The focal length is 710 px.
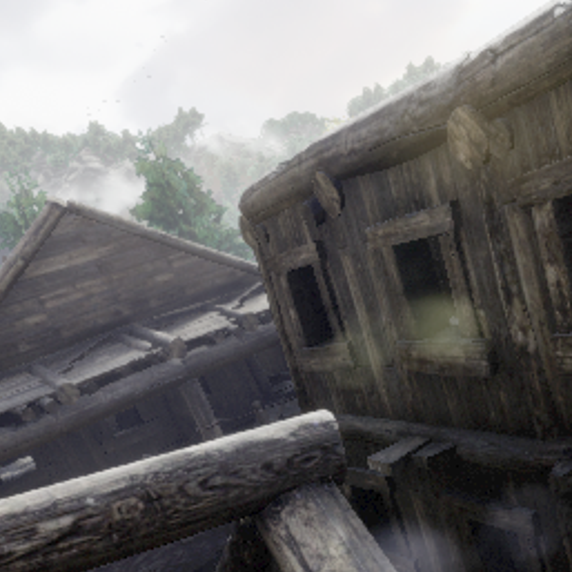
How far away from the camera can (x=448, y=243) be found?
19.4ft

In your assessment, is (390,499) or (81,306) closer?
(390,499)

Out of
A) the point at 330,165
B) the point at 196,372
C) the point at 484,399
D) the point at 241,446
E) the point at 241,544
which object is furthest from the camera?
the point at 196,372

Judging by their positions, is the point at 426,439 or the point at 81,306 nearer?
the point at 426,439

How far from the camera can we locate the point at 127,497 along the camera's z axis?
11.6 ft

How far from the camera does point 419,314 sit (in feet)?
22.0

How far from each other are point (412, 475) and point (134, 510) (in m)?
4.61

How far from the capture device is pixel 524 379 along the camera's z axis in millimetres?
5428

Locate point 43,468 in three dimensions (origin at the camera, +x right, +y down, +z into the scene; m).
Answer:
(-5.15, 4.07, 16.35)

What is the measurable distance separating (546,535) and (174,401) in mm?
12688

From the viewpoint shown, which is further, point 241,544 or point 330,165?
point 330,165

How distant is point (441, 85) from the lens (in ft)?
18.2

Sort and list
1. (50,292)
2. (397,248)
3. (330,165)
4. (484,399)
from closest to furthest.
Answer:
(484,399) → (397,248) → (330,165) → (50,292)

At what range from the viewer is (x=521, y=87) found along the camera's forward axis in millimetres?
4736

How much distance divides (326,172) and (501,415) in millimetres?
2933

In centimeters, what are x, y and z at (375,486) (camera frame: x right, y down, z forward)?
(105, 238, 819)

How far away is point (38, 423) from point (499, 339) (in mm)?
11158

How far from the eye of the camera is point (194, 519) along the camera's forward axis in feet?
11.8

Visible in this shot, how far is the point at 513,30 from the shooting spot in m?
4.89

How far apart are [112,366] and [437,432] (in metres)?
10.2

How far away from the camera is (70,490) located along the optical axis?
3.54 metres

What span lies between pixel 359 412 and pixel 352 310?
1.30m

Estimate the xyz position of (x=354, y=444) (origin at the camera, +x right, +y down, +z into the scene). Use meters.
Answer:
(0.84, 1.93, 8.54)
